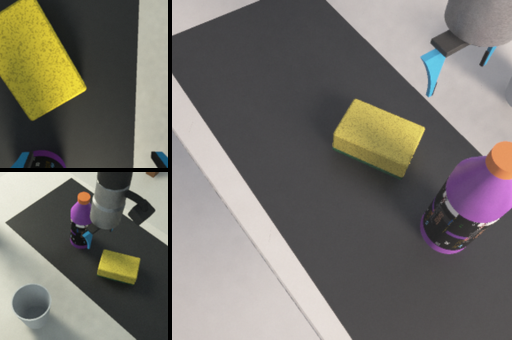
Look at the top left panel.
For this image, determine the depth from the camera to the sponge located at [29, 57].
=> Depth: 9.0 in.
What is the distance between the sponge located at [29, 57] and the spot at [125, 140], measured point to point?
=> Just about 6.1 in.
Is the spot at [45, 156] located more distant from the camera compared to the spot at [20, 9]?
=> yes
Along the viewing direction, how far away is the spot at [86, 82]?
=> Close to 10.9 in.
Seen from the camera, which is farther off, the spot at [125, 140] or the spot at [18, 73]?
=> That would be the spot at [125, 140].
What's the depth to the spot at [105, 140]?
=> Looks like 11.5 in.
